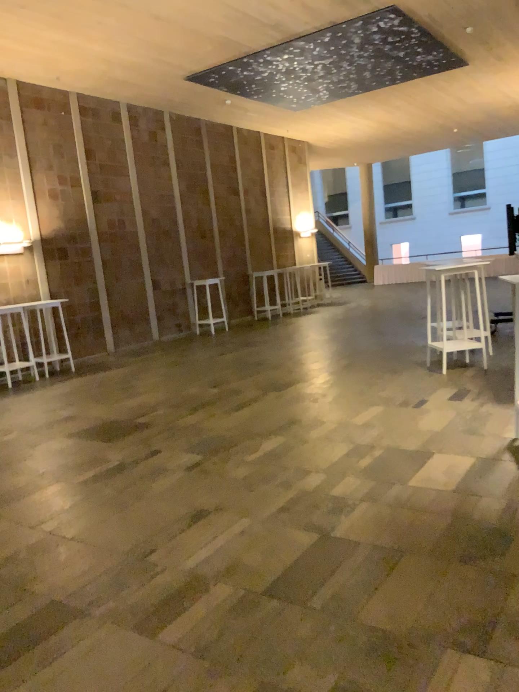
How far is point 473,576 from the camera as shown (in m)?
2.56

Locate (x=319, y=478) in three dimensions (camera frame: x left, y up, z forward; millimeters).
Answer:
(-397, -916, 3785)

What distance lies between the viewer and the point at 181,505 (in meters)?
3.58

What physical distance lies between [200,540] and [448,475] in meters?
1.60

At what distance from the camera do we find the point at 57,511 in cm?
371

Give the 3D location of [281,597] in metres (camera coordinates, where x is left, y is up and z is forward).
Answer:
(-0.10, -1.13, 2.53)

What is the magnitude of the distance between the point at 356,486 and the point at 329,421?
1346 mm

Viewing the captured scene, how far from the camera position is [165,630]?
2.39m

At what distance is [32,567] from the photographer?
3.01 m

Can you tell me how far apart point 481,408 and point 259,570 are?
2.87m

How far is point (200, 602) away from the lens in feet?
8.38

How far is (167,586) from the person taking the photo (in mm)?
2705

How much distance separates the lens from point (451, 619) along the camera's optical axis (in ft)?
7.47

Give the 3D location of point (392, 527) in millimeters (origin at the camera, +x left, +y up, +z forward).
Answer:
(-707, -998, 3061)

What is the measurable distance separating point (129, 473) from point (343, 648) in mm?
2433

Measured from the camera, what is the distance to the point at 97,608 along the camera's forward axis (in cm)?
259
